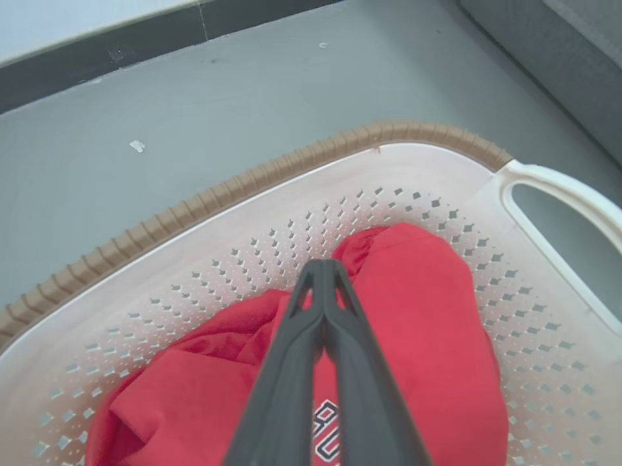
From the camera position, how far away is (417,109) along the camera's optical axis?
1.227 feet

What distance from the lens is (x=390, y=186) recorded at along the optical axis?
0.197 meters

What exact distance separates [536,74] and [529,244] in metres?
0.301

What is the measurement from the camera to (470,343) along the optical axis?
0.583 ft

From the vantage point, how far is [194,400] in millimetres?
162

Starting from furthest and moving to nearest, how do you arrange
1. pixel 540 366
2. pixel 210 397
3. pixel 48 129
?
pixel 48 129 → pixel 540 366 → pixel 210 397

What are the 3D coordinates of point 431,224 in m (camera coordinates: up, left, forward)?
(0.006, -0.082, 0.213)

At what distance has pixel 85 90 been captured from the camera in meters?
0.358

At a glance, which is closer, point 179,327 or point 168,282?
point 168,282

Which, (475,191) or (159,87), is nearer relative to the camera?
(475,191)

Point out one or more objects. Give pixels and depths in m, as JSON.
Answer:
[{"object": "clothing", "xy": [434, 323], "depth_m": 0.174}, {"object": "basket", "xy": [207, 193], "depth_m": 0.140}]

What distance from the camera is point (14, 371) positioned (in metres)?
0.130

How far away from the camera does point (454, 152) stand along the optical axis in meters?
0.166

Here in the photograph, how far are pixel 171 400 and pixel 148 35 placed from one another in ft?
1.240

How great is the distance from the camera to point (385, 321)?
17.4 centimetres

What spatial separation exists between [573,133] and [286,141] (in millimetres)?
354

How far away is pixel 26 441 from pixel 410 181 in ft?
0.747

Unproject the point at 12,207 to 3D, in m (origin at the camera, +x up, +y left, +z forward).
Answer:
(0.024, 0.281, 0.305)
